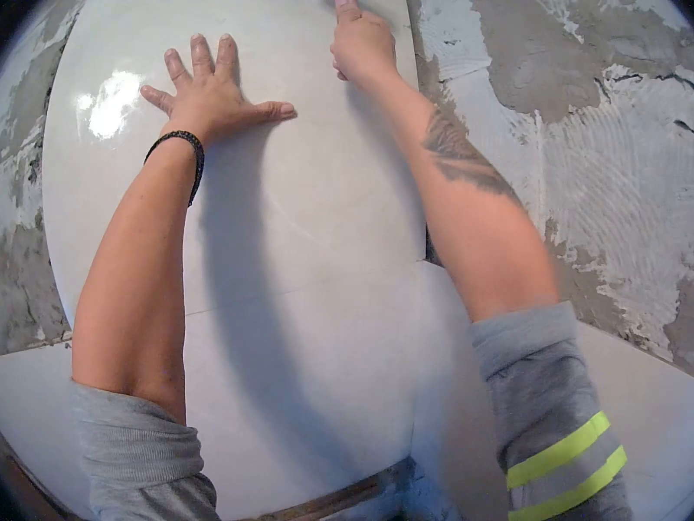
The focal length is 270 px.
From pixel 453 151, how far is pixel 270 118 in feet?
0.719

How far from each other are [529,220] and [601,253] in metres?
0.129

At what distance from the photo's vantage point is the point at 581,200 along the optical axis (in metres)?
0.194

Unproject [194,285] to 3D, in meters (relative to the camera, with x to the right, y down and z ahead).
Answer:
(-0.185, 0.028, 0.284)

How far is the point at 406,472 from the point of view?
2.158ft

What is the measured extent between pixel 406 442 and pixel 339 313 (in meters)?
0.495

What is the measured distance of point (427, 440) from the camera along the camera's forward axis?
588 millimetres

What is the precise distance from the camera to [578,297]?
8.31 inches

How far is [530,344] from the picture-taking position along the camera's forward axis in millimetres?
138

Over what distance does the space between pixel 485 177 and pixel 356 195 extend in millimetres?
229

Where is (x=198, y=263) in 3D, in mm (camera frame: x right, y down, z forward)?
(-178, 3, 284)

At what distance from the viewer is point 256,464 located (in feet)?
1.268

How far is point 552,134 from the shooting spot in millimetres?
209

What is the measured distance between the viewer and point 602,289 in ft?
0.599

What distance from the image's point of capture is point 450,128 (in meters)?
0.194

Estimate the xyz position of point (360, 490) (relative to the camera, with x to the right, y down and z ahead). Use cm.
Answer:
(3.2, 69.8, 59.1)

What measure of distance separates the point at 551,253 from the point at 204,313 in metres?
0.428
